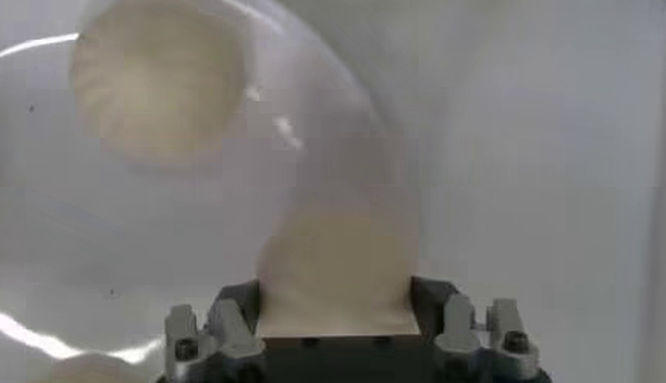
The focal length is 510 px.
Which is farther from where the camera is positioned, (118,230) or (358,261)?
(118,230)

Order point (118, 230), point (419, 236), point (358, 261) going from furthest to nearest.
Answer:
1. point (419, 236)
2. point (118, 230)
3. point (358, 261)

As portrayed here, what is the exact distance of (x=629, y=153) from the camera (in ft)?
1.14

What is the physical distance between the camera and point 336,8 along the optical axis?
0.984 feet

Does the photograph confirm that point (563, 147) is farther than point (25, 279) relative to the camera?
Yes

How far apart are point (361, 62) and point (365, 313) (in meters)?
0.15

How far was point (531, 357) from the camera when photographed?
0.15 metres

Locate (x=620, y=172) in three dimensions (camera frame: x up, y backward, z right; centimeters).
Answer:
(1.3, -34.4, 19.4)

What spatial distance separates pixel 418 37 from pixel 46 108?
214 millimetres

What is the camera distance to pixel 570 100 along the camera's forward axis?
1.105ft

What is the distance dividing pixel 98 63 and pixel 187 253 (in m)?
0.11

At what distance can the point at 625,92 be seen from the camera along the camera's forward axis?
347mm

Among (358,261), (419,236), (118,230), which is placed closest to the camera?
(358,261)

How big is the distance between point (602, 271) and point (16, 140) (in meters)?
0.36

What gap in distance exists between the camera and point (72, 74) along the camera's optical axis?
0.845ft

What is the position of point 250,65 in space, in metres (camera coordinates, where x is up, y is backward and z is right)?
(0.069, -0.277, -0.045)

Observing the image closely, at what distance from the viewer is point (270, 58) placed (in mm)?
279

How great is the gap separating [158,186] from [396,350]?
166mm

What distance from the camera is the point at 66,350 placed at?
0.26m

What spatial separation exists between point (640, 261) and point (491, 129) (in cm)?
13.9

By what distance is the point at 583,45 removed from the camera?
0.34 meters

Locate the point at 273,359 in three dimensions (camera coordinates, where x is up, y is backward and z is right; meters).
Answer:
(-0.051, -0.154, -0.018)

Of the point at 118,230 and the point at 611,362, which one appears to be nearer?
the point at 118,230
